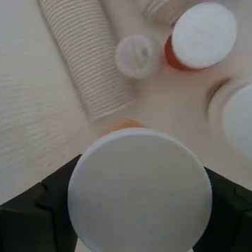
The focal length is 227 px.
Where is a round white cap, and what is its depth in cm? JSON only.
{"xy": [141, 190], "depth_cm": 7.3}
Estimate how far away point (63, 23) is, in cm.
19.9
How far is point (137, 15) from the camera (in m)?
0.182
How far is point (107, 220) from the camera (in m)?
0.074
